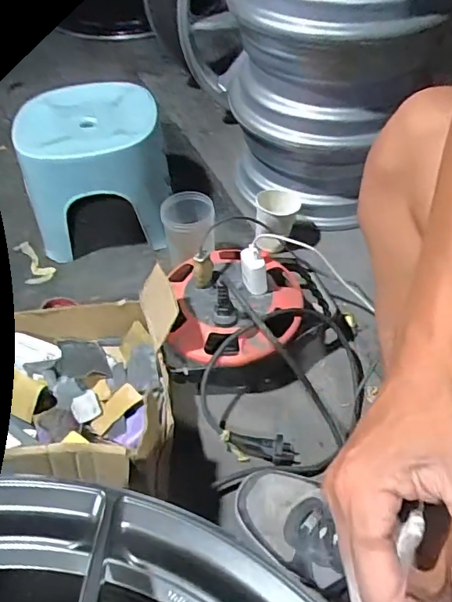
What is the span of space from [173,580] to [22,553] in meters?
0.113

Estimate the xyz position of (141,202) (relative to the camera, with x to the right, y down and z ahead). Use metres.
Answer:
(-0.138, -0.162, 0.818)

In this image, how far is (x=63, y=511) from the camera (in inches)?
14.58

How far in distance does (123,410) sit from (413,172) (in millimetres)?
445

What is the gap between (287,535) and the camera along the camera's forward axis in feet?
1.656

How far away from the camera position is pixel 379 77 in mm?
710

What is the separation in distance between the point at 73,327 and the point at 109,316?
5.8cm

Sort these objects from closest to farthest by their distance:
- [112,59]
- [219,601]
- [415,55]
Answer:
[219,601], [415,55], [112,59]

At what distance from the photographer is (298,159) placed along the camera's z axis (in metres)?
0.831

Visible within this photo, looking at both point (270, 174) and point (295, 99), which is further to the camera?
point (270, 174)

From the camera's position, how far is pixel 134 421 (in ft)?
2.044

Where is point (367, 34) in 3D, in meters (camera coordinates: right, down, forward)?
(0.185, -0.348, 0.651)

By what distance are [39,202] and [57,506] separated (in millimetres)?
558

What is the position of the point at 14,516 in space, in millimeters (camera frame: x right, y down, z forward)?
(-155, 158, 364)

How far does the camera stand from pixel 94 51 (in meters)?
1.487

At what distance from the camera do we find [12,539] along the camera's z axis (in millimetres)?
364

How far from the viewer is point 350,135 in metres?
0.784

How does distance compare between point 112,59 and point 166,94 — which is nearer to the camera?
point 166,94

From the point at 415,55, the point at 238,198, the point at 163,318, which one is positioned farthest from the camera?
the point at 238,198

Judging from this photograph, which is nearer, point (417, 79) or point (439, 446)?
point (439, 446)

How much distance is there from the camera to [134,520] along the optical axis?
37.3cm

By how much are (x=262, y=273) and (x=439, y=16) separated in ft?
1.379

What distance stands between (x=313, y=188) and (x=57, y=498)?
2.254 ft
